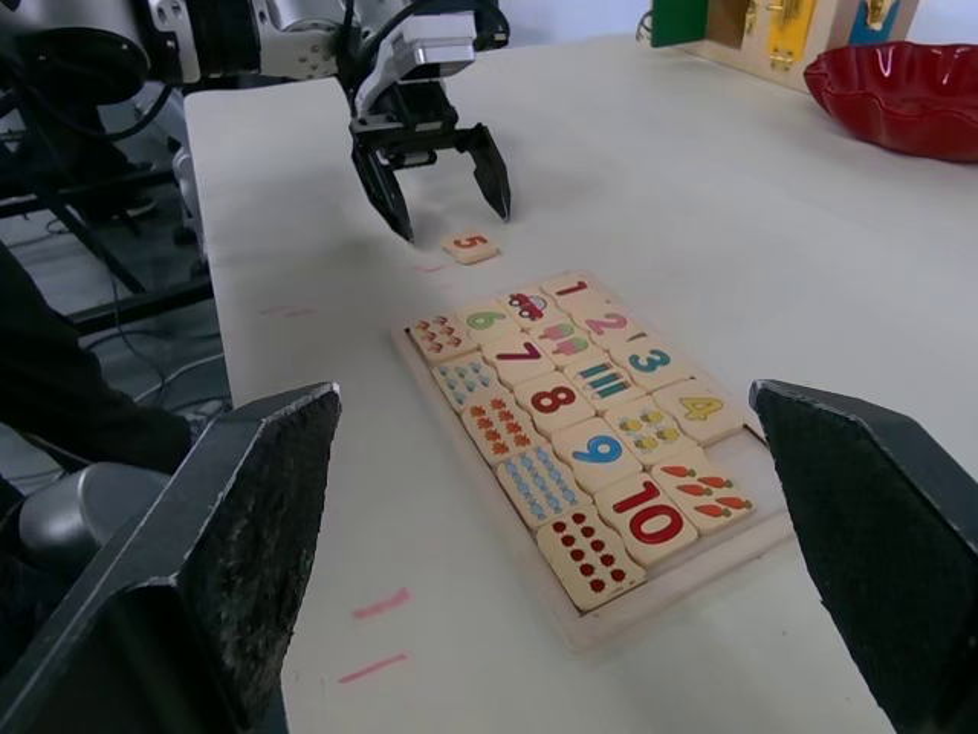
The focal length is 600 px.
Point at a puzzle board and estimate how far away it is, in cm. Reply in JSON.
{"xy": [627, 480], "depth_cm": 24.5}
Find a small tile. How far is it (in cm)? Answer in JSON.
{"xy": [541, 488], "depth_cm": 24.4}
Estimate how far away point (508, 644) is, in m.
0.201
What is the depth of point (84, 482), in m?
0.398
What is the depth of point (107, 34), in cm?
34.2
